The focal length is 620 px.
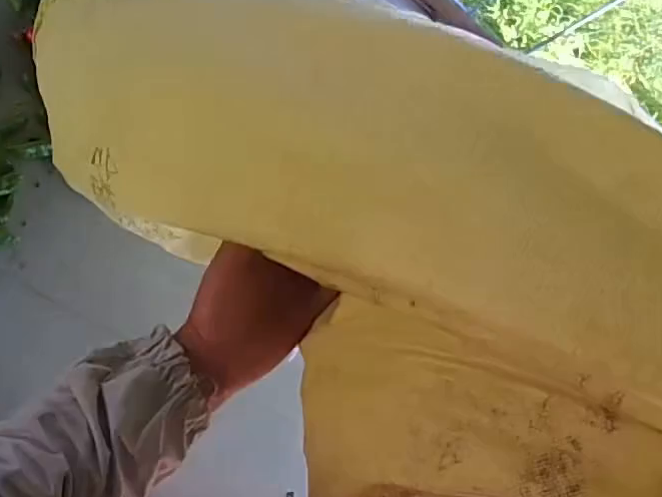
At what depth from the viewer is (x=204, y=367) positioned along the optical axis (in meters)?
0.411

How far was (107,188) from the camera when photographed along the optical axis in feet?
1.719

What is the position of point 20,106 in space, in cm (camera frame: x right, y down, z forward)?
(-37.8, -18.7, 68.3)

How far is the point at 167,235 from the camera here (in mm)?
609

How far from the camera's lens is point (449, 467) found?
32.1cm

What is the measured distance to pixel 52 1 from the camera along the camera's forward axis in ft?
2.133

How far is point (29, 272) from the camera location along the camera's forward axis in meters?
0.631

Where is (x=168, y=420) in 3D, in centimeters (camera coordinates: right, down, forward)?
(-10.6, 11.3, 38.6)

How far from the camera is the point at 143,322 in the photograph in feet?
2.197

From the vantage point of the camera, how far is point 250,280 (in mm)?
429

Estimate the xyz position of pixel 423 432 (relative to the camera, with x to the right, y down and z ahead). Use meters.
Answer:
(0.055, 0.103, 0.338)

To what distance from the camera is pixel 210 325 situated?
0.417 meters
